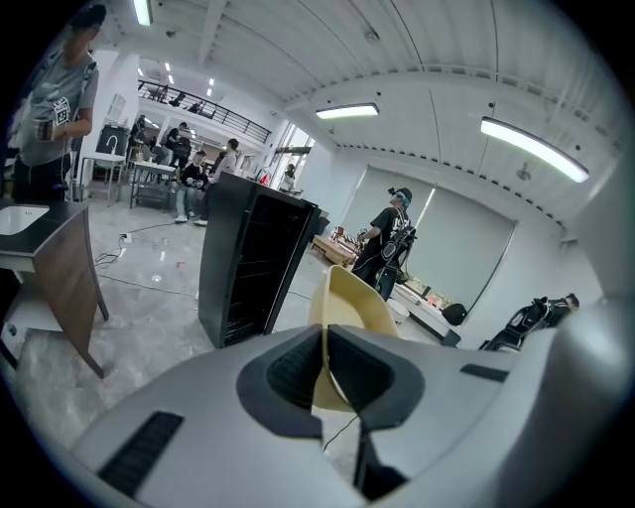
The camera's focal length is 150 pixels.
Compared with point 322,120, is point 340,138 closer to the camera? Answer yes or no.
Answer:
no
i need the depth for point 237,337
Answer:
2.9 ft
depth from camera for point 195,346
Answer:
2.3 ft
If you measured straight from point 442,268 to point 195,346 with a ruler, what would you get?
Answer:
11.9 ft
